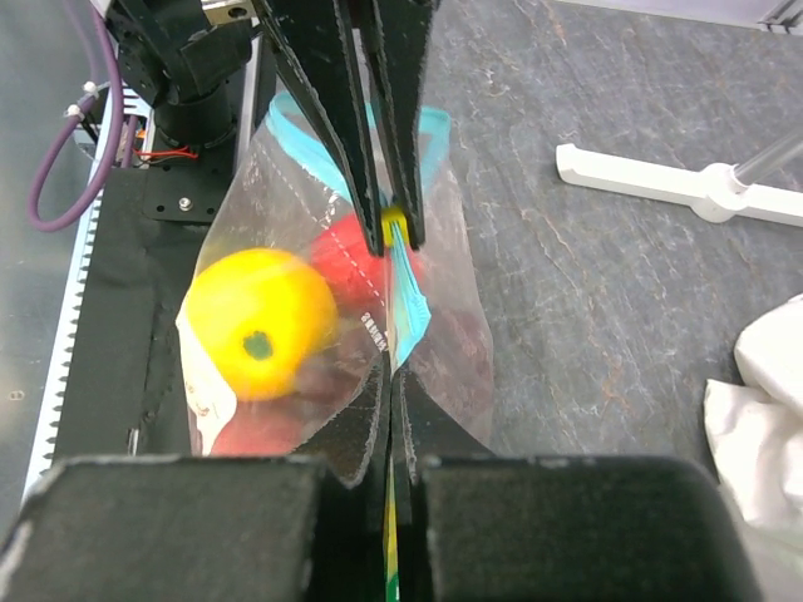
the yellow fruit @ (x=260, y=307)–the red fruit @ (x=264, y=429) distance: 5.3cm
the yellow fruit @ (x=260, y=307) measured width: 6.0cm
the yellow fruit @ (x=260, y=307) range from camera: 21.9cm
the red fruit @ (x=264, y=429) distance from viewpoint: 21.1cm
